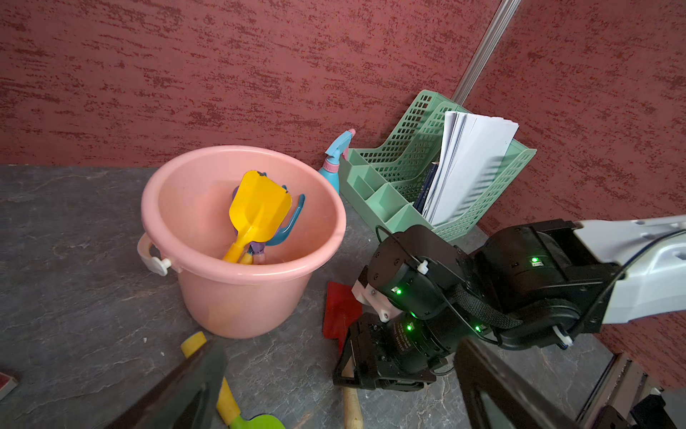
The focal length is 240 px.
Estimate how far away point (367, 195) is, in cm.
64.4
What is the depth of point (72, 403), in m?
0.245
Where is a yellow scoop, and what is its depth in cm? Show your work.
Location: (261, 206)
Endpoints: (230, 210), (275, 233)
Apparent size = √((275 - 230)² + (233 - 210)²) = 51 px
Actual size ≈ 6.9 cm
Depth = focal length · actual size / apparent size = 240 · 6.9 / 51 = 32.5 cm
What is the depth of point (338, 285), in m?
0.438
